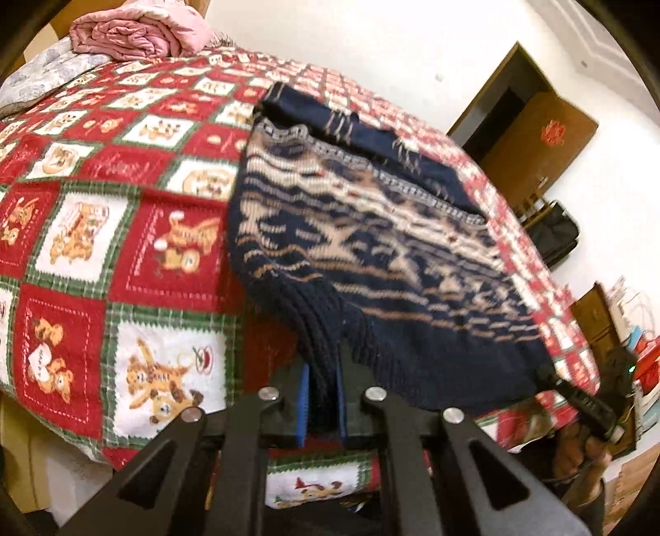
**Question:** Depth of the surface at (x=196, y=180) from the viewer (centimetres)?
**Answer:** 19.0

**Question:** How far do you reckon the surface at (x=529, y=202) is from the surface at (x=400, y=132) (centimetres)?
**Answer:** 221.9

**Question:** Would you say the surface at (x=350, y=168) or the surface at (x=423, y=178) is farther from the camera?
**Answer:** surface at (x=423, y=178)

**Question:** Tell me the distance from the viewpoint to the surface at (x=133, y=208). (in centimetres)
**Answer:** 14.9

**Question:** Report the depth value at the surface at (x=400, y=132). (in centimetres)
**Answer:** 64.7

